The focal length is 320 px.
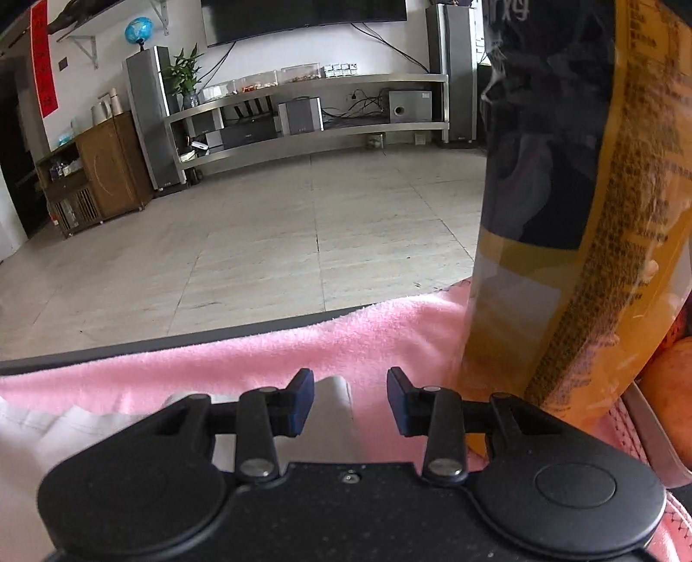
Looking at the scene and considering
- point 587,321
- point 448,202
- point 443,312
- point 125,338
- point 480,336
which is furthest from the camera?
point 448,202

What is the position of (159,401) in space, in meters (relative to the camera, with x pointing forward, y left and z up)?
(0.174, 0.125, -0.066)

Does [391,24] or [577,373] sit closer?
[577,373]

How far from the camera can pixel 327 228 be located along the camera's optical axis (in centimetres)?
115.5

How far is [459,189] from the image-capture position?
1.35 meters

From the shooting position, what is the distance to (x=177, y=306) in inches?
35.01

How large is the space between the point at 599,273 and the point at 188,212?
67.74 inches

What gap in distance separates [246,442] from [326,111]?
6.832 ft

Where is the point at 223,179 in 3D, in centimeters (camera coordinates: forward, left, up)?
(178.4, 79.4, 73.4)

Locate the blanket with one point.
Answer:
(260, 359)

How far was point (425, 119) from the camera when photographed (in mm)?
1730

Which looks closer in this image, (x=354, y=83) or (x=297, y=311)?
(x=297, y=311)

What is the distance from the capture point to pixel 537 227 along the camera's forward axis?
7.1 centimetres

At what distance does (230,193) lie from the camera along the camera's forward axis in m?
1.57

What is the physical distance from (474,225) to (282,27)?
1.61 metres

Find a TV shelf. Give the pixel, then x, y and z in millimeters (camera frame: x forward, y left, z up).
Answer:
(313,137), at (1674, 224, 919)

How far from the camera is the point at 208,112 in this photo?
159.0 centimetres

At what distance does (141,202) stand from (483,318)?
6.984ft

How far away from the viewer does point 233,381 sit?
184 millimetres
